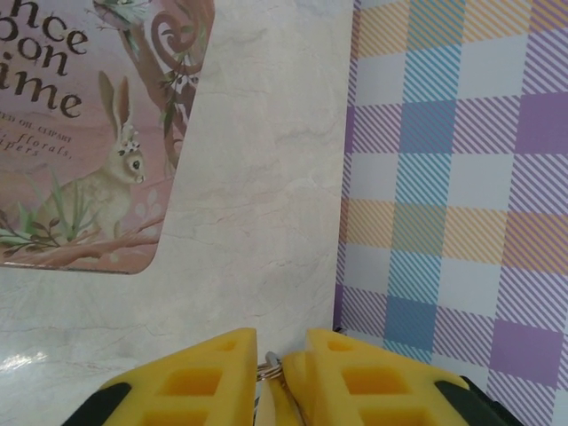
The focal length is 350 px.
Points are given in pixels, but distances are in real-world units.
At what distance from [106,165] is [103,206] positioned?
0.79 inches

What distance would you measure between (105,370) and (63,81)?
22.4 cm

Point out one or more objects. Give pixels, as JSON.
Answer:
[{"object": "small silvery ring", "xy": [270, 366]}]

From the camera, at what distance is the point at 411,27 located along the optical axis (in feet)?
1.949

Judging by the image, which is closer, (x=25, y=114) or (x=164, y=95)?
(x=25, y=114)

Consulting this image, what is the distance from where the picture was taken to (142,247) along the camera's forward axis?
7.55 inches

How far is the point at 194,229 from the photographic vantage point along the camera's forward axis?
33.7 centimetres

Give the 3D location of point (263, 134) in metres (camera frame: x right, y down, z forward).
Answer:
(-0.019, -0.094, 0.411)

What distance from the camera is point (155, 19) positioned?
18.3 cm

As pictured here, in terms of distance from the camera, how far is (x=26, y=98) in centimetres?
14.0

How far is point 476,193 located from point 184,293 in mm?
482

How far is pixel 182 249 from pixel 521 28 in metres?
0.576

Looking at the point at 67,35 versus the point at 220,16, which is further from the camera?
the point at 220,16

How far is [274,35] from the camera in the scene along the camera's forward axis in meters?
0.409

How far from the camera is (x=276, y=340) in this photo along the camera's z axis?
48.4 centimetres

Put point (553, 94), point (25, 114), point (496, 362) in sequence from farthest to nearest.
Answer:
1. point (496, 362)
2. point (553, 94)
3. point (25, 114)

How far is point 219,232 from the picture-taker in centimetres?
36.7

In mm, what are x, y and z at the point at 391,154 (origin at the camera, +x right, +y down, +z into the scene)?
(205, -108, 631)
